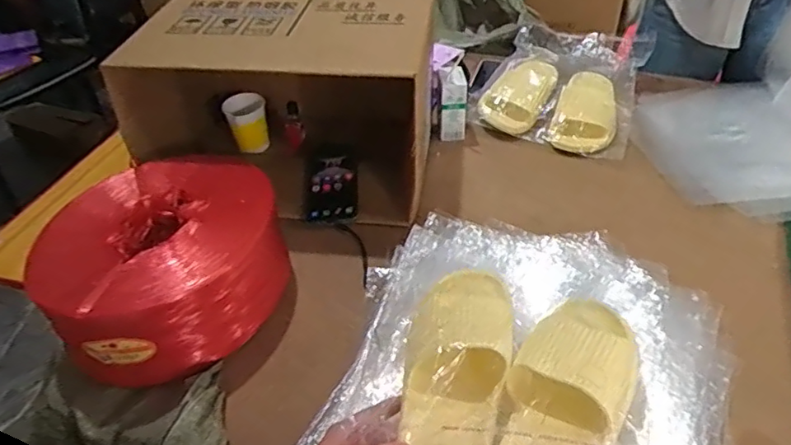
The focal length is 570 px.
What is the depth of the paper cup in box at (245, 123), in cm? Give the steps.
Edge pixels: (246, 92), (246, 153)
True span parallel to the image plane: about 9.7 cm
Span in the image = 153 - 92 = 61 px
Depth = focal length * true span / span in the image = 570 * 9.7 / 61 = 90.6 cm
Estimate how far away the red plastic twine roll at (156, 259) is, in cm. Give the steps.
Edge pixels: (24, 272), (290, 272)
True span parallel to the image plane: about 32.3 cm
Span in the image = 290 - 24 = 266 px
Depth = focal length * true span / span in the image = 570 * 32.3 / 266 = 69.2 cm
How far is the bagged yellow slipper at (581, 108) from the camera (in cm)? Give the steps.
Edge pixels: (584, 71), (584, 155)
True span parallel to the image plane: about 14.5 cm
Span in the image = 155 - 71 = 84 px
Depth = focal length * true span / span in the image = 570 * 14.5 / 84 = 98.4 cm
